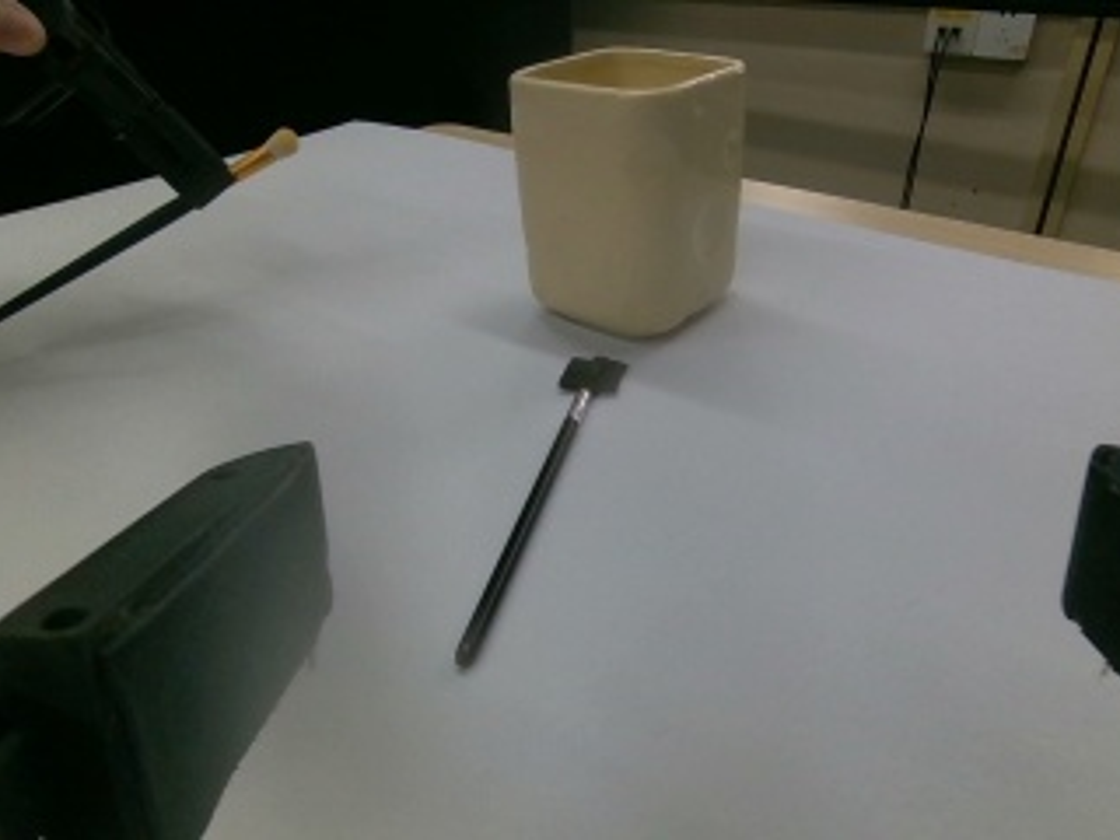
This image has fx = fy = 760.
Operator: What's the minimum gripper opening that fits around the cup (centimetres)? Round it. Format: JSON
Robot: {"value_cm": 10}
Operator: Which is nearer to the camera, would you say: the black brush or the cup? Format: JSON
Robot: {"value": "black brush"}
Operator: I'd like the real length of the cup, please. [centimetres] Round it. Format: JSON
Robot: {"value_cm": 14}
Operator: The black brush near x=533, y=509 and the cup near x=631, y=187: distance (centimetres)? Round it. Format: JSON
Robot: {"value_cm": 14}
